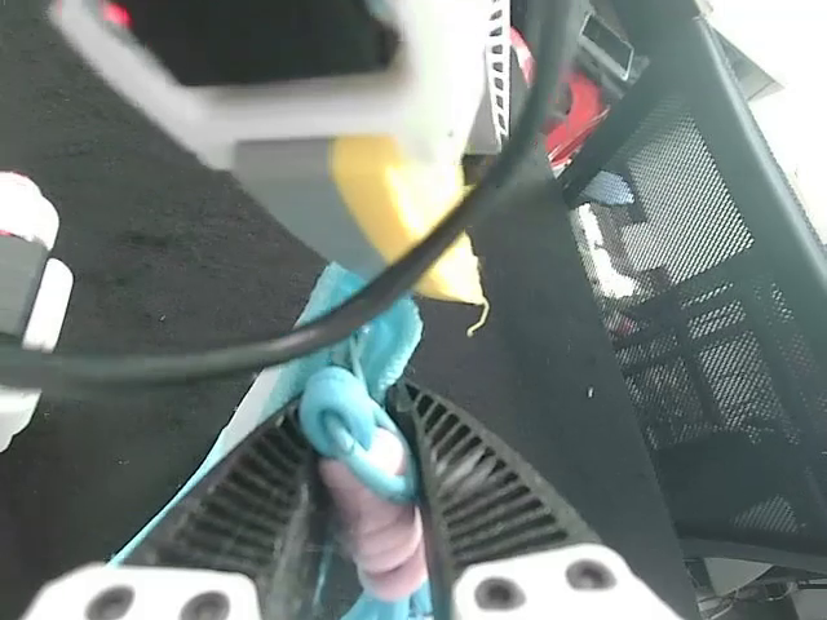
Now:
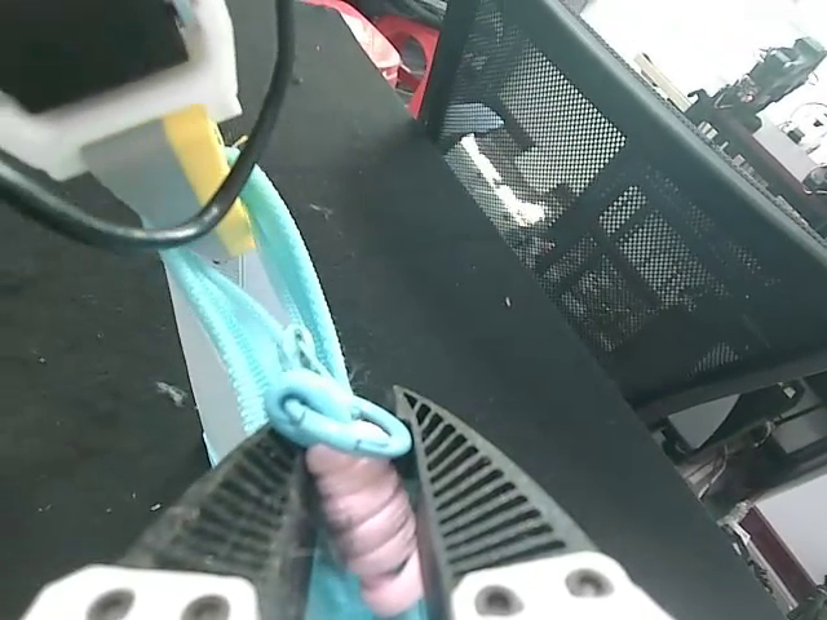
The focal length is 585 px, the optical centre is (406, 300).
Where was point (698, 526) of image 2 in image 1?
out of view
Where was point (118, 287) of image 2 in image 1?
[247, 267]
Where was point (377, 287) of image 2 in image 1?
[474, 340]
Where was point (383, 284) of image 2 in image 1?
[479, 339]
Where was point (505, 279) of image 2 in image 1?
[595, 370]
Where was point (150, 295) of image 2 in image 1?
[272, 283]
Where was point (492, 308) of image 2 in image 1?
[575, 396]
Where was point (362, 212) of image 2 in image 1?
[481, 259]
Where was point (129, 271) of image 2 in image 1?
[261, 255]
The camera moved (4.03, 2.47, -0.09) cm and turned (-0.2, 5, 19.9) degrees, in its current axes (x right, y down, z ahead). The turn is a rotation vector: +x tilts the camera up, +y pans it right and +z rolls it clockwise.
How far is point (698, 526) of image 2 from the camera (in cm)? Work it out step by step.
Match in image 1: out of view, so can't triangulate
Estimated depth ≈ 43.7 cm
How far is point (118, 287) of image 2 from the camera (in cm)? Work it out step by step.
Match in image 1: (247, 267)
Lens distortion: small
Without the rotation = (247, 267) rotated by (0.2, -5, -19.9) degrees = (190, 331)
Parallax in x = 190 − 118 = 72 px
Pixels from centre = 190 − 406 = -216 px
Depth = (focal length × move right − pixels from centre × move ahead) ÷ parallax = (585 × 4.03 − (-216) × (-0.09)) ÷ 72 = (2357.55 − 19.44) ÷ 72 = 2338.11 ÷ 72 = 32.5 cm
